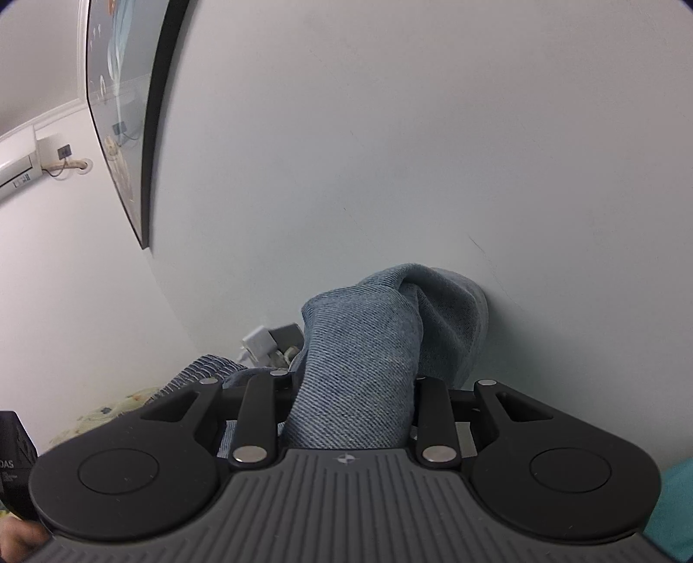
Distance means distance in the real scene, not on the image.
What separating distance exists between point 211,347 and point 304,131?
3.274 feet

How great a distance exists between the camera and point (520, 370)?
0.255m

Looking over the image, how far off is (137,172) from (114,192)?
2.950ft

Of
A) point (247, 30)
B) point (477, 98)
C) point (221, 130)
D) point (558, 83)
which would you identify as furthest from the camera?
point (221, 130)

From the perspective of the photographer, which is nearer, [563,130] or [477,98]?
[563,130]

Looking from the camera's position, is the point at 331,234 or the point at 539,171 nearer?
the point at 539,171

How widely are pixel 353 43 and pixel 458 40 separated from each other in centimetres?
8.8

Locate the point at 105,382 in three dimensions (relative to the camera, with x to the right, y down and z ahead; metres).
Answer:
(-1.098, 0.462, 1.116)

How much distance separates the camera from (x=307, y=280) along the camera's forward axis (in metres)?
0.425

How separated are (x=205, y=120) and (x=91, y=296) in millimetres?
1287

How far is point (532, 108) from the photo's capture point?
15.1cm

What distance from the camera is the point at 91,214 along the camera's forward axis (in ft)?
4.069

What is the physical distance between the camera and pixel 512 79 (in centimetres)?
14.8

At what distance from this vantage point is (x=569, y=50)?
113mm

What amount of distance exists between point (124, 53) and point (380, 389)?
0.848 meters

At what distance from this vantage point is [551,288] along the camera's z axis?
0.206m

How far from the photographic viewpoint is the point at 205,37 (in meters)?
0.317

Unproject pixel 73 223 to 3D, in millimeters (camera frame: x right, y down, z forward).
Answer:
(-1375, -288, 1173)

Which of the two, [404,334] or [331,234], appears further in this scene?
[331,234]

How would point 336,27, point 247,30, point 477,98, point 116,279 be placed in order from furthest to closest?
point 116,279, point 247,30, point 336,27, point 477,98

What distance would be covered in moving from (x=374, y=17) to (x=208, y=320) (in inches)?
36.72

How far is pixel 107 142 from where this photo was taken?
90.3 cm

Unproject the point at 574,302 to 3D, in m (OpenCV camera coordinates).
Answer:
(0.167, 0.015, 0.195)
